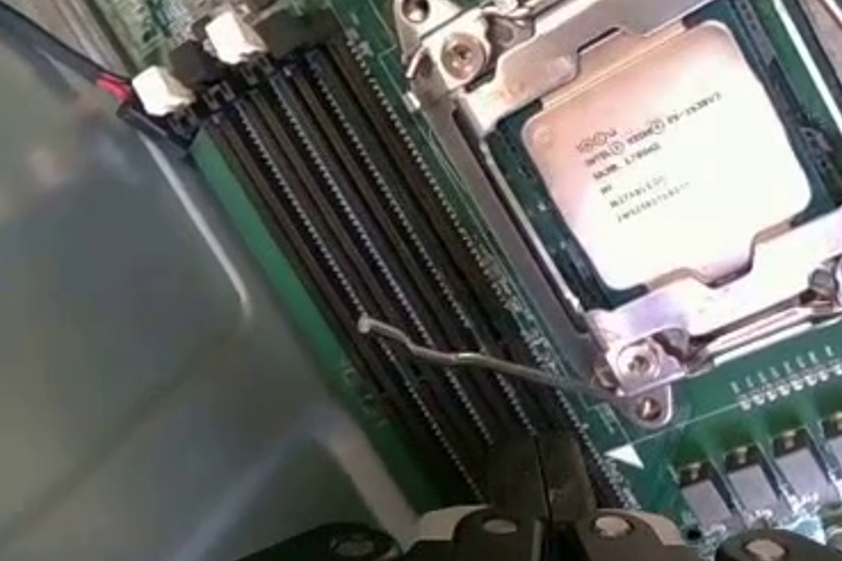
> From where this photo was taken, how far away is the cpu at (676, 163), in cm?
Somewhere near 16.4 centimetres.
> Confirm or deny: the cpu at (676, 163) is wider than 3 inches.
nope
